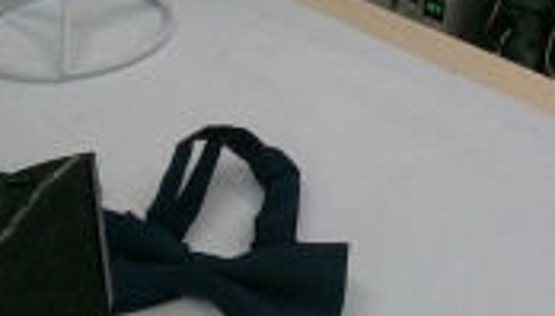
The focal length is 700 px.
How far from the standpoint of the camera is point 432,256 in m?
0.306

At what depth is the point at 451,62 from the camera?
1.541 ft

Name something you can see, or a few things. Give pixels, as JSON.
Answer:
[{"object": "navy tie", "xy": [244, 269]}]

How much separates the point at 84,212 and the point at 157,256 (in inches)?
7.98

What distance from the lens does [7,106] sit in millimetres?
412

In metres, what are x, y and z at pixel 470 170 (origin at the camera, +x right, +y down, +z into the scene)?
(0.100, 0.007, 0.353)

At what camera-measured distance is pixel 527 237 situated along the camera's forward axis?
31.2 centimetres

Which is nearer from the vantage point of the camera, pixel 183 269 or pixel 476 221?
pixel 183 269

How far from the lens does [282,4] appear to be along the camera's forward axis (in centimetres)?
51.2

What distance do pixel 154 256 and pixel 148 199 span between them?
60mm

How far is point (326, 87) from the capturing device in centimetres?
42.0

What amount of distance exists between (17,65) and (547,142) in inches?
12.83

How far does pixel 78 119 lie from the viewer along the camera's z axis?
1.313 ft

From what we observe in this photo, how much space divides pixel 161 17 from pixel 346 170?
0.214m

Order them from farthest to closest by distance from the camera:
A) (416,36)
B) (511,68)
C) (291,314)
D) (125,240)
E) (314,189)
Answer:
(416,36) → (511,68) → (314,189) → (125,240) → (291,314)

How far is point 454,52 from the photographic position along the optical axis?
0.487 m

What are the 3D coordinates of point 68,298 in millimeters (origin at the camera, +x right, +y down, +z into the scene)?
(-25, 17, 84)

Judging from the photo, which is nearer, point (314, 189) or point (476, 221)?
point (476, 221)
